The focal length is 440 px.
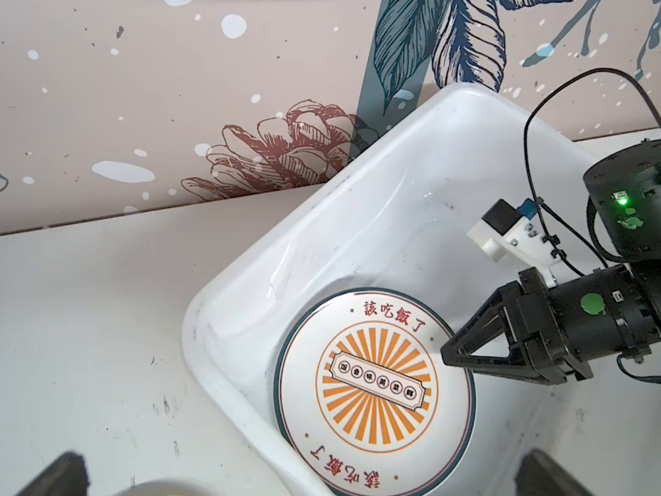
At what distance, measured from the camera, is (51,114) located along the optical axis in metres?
0.399

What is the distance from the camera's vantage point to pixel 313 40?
44.5cm

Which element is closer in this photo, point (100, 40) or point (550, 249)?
point (100, 40)

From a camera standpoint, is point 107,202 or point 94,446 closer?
point 94,446

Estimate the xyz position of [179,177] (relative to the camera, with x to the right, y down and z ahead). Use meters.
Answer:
(-0.181, -0.079, 0.513)

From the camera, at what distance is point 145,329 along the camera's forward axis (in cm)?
43.7

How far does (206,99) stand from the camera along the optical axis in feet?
1.473

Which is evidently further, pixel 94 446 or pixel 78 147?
pixel 78 147

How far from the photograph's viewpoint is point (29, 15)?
0.330 meters

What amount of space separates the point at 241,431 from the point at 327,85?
1.177 ft

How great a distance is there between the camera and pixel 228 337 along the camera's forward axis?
346 mm

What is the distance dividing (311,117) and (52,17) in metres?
0.276

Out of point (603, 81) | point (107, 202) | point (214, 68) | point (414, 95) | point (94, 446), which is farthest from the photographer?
point (603, 81)

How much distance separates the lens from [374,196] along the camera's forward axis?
449 mm

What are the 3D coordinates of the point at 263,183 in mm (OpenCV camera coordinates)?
(-89, -80, 569)

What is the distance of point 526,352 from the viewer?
35.5cm

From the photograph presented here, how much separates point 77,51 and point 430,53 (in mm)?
372

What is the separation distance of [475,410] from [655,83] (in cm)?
58.8

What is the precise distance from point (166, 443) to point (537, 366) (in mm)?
308

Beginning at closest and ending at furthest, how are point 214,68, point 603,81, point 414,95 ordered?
point 214,68, point 414,95, point 603,81

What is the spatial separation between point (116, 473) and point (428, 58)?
50.5cm

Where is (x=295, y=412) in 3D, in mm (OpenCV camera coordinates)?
(-34, 138, 413)

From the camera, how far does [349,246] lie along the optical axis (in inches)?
18.66
